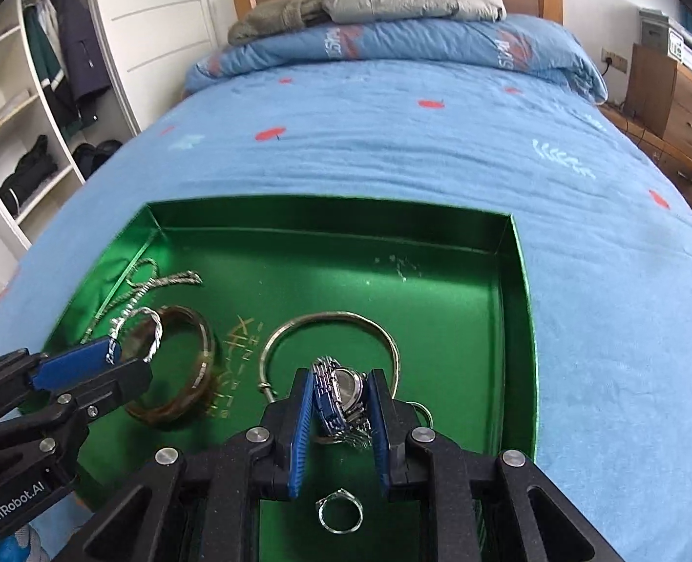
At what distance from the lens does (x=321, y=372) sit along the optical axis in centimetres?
11.7

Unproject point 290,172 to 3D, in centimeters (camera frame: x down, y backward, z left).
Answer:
(-10.9, -28.3, 5.5)

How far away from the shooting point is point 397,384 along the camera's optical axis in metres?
0.134

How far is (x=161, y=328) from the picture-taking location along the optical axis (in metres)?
0.163

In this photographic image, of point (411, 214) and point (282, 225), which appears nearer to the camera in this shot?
point (411, 214)

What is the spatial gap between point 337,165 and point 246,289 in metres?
0.163

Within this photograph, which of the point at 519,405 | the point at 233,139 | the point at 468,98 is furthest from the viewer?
the point at 468,98

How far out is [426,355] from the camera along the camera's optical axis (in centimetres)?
14.4

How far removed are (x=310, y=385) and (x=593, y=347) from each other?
164 mm

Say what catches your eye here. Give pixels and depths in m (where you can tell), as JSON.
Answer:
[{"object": "small ring", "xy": [339, 510]}, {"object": "thin silver bangle", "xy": [333, 318]}, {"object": "wristwatch", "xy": [341, 396], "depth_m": 0.109}]

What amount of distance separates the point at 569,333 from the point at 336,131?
33.0 centimetres

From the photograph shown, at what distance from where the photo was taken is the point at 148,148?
1.578 ft

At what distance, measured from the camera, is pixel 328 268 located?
0.620 feet

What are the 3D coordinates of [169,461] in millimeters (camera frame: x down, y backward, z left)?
(46, -58, 46)

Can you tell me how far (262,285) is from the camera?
0.611ft

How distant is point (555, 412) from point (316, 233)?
7.30 inches

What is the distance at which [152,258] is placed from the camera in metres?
0.224

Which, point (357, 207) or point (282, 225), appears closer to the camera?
point (357, 207)
